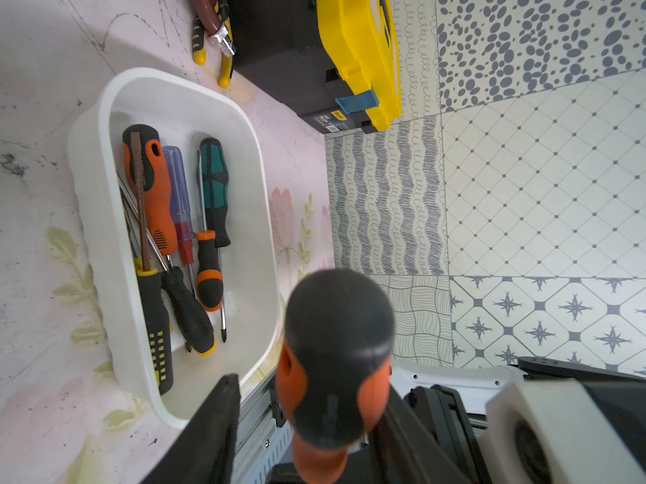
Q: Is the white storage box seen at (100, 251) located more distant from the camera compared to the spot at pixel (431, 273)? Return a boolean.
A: False
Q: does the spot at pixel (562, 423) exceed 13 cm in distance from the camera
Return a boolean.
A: False
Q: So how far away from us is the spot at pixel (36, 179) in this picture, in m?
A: 0.162 m.
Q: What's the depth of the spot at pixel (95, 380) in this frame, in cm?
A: 19.2 cm.
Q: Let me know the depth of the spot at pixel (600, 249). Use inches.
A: 22.8 in.
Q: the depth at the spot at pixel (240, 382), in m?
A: 0.248 m.
